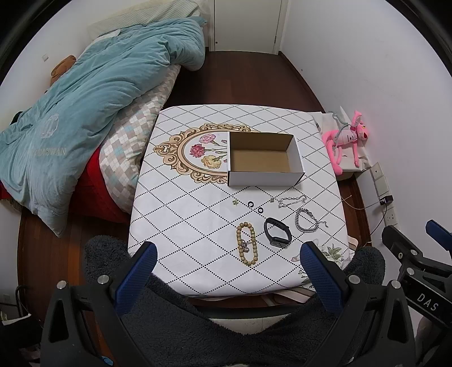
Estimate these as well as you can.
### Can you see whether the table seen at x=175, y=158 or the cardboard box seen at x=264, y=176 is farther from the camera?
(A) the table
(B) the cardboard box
A

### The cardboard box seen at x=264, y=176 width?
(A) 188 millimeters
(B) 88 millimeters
A

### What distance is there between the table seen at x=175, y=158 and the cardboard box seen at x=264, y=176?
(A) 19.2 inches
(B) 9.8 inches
B

